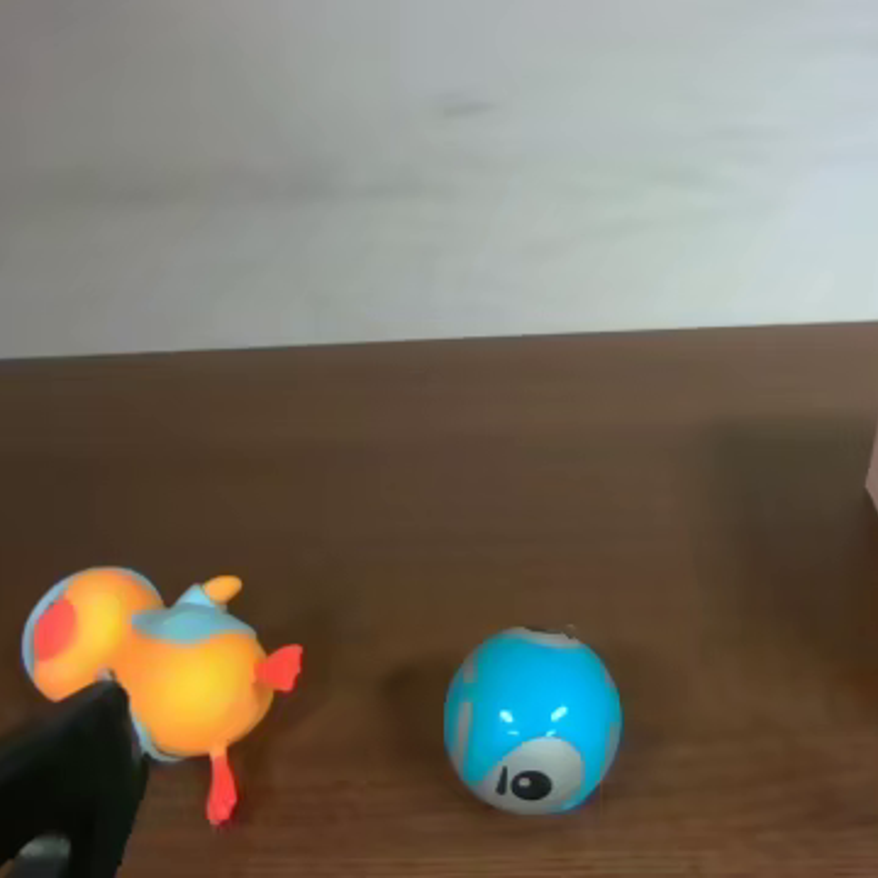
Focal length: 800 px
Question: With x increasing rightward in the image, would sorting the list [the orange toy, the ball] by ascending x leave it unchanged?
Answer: yes

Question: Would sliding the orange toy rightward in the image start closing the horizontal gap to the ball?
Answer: yes

